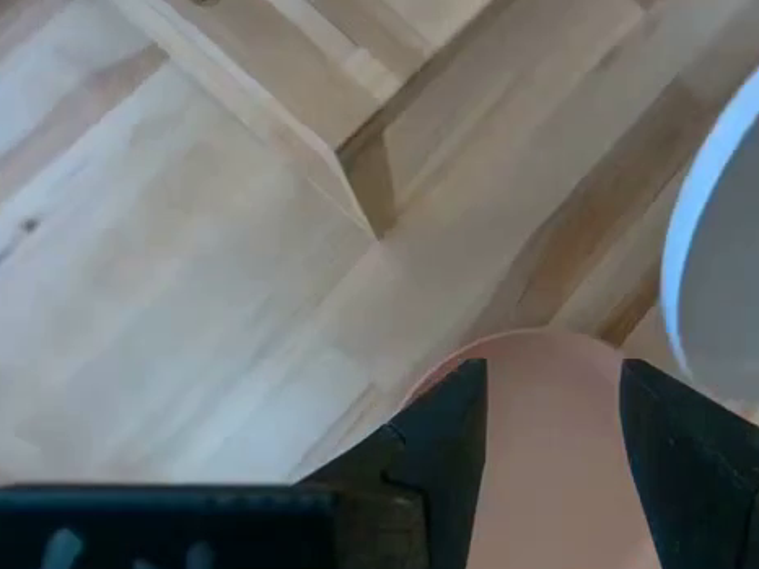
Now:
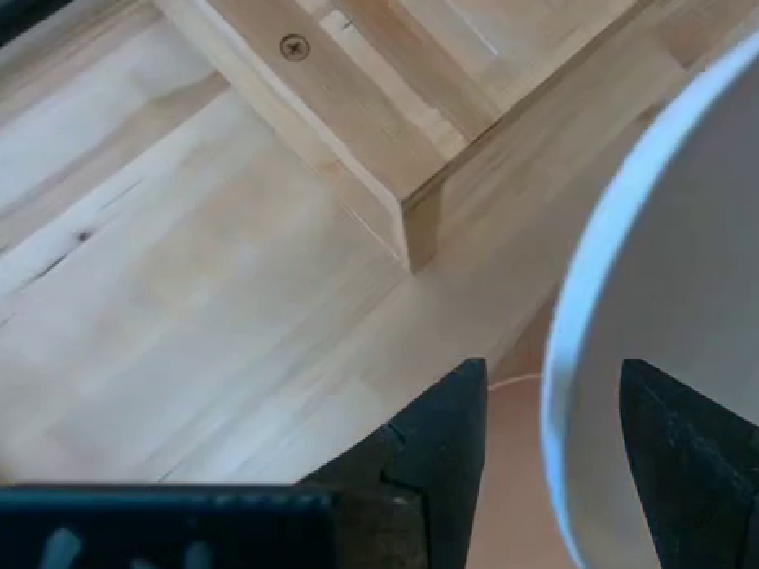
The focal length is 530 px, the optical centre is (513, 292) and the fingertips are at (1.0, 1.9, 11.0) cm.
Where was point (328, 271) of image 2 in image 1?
[292, 244]
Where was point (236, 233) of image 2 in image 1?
[195, 211]
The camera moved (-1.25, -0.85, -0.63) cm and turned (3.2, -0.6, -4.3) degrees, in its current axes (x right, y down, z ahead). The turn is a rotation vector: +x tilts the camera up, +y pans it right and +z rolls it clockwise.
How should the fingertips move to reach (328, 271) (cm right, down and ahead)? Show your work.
Match in image 1: (292, 244)
Lens distortion: small
Corrected for the turn = (292, 244) rotated by (-3.2, 0.6, 4.3) degrees = (302, 258)
Parallax in x = 302 − 328 = -26 px
Pixels from centre = 302 − 513 = -211 px
Depth = (focal length × move right − pixels from centre × move ahead) ÷ parallax = (530 × (-1.25) − (-211) × (-0.63)) ÷ (-26) = (-662.5 − 132.93) ÷ (-26) = -795.43 ÷ (-26) = 30.6 cm
Right of the camera = (x − centre x) × depth ÷ focal length = (328 − 513) × 30.6 ÷ 530 = -10.7 cm
Down from the camera = (y − centre y) × depth ÷ focal length = (271 − 292) × 30.6 ÷ 530 = -1.2 cm
From the fingertips = (right, down, depth) − fingertips = (-10.7, -1.2, 30.6) − (1.0, 1.9, 11.0) = (-11.7, -3.1, 19.6) cm
Between the fingers? no
